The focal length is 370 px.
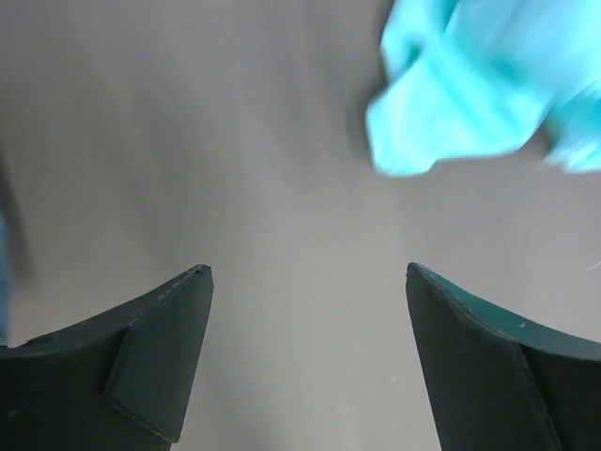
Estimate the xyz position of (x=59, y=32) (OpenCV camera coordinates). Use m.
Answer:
(-0.156, -0.123, 0.231)

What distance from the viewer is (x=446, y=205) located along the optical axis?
28.7cm

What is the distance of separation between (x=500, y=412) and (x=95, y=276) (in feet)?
0.925

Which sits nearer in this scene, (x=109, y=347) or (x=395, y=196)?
(x=109, y=347)

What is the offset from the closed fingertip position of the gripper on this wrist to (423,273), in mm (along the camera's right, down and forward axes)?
(41, -2, -20)

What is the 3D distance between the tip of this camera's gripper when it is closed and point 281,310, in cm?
15.8

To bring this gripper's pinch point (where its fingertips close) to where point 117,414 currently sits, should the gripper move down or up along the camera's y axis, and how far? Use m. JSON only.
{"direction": "down", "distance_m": 0.021}

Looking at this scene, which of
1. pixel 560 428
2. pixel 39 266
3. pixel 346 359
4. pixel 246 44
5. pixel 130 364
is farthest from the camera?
pixel 346 359

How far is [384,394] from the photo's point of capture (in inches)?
12.99

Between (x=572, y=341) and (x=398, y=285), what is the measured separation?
0.753ft

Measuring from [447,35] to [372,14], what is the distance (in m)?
0.052

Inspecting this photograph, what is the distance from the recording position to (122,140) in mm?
251

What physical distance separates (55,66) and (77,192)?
0.271ft

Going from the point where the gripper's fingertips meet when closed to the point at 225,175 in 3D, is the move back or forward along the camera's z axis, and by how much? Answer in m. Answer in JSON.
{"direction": "forward", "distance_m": 0.115}

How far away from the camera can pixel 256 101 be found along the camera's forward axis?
253 mm

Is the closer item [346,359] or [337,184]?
[337,184]

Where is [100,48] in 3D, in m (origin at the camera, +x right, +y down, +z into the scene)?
(-0.133, -0.115, 0.235)

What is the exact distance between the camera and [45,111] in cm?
24.2

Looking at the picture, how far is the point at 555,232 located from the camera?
30.4cm

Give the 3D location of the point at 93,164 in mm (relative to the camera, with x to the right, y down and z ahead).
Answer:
(-148, -43, 254)

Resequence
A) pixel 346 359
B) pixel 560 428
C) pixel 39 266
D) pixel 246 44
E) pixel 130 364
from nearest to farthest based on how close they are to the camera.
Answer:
pixel 560 428, pixel 130 364, pixel 246 44, pixel 39 266, pixel 346 359

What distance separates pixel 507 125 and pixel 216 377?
0.300 metres

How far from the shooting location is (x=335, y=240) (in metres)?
0.286

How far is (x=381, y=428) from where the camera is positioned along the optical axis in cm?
34.0

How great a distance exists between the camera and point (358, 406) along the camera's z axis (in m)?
0.331

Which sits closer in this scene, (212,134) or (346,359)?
(212,134)

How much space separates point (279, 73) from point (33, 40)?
15.7cm
